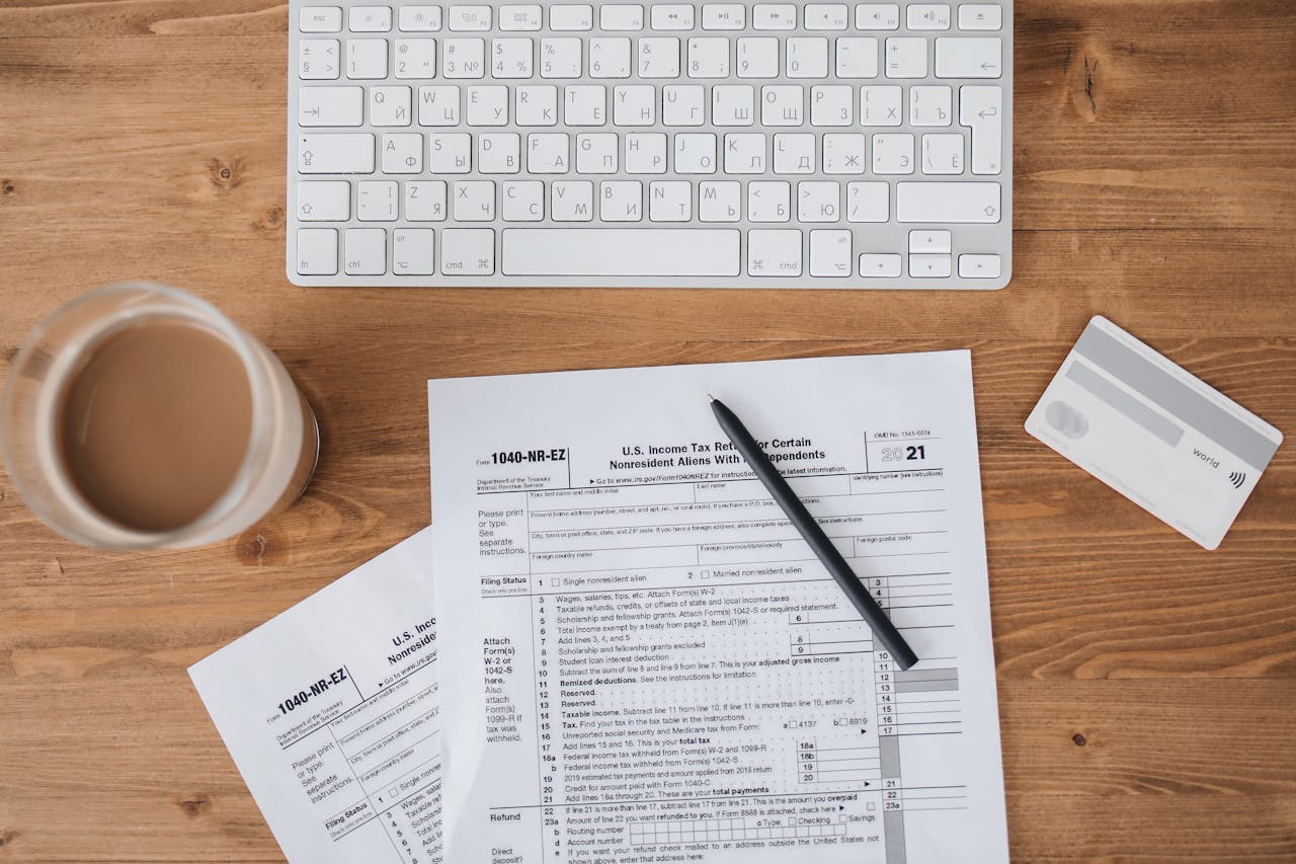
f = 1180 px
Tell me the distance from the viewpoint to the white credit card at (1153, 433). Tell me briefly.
Approximately 45.0 centimetres.
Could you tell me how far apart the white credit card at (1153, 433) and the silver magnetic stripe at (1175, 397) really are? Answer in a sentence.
The distance is about 1.6 centimetres.
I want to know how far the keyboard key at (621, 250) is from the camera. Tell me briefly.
About 45.0 centimetres from the camera.
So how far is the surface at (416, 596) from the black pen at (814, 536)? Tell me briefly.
Roughly 15.4 centimetres in a straight line.
